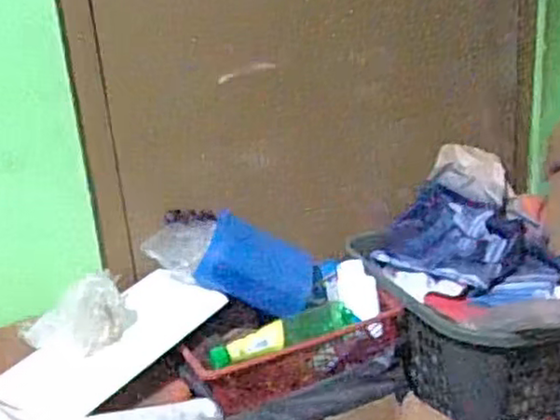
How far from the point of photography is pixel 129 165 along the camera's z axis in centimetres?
113.1

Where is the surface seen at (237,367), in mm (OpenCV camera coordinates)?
(-61, 222, 983)

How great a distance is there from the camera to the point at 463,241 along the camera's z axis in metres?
1.24

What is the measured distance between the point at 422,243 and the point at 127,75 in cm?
58.4

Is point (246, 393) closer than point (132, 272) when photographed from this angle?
Yes

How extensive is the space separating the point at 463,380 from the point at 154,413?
1.572ft

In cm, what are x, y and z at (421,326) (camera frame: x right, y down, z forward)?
(21.2, 17.5, 105.4)

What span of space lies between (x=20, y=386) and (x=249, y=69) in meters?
0.64

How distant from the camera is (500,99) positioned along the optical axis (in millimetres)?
1329

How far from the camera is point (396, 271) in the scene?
4.006ft

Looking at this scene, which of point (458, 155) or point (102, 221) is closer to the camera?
point (102, 221)

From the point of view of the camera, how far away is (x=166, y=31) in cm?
111.7

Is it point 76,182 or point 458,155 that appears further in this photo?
point 458,155

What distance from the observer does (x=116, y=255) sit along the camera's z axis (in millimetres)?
1134

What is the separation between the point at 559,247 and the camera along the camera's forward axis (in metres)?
1.20

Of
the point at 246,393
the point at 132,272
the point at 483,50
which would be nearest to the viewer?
the point at 246,393

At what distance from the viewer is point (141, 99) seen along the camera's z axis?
1.12 meters

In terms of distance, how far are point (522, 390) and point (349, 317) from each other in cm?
27.0

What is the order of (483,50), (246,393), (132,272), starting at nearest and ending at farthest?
(246,393) < (132,272) < (483,50)

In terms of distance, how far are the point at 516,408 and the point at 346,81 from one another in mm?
638

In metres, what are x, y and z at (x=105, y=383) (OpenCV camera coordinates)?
(-0.238, 0.236, 0.946)

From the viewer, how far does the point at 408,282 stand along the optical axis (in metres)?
1.19

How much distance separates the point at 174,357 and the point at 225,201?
1.077ft
